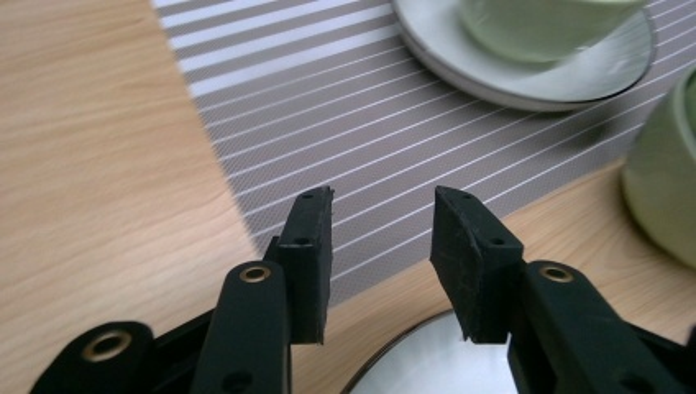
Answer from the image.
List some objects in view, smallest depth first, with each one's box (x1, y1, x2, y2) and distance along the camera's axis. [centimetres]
1. white plate: [345, 310, 517, 394]; 14.0 cm
2. green cup: [622, 67, 696, 268]; 17.1 cm
3. green cup: [460, 0, 647, 62]; 20.5 cm
4. gray striped placemat: [153, 0, 696, 304]; 22.7 cm
5. white plate: [392, 0, 653, 112]; 26.5 cm

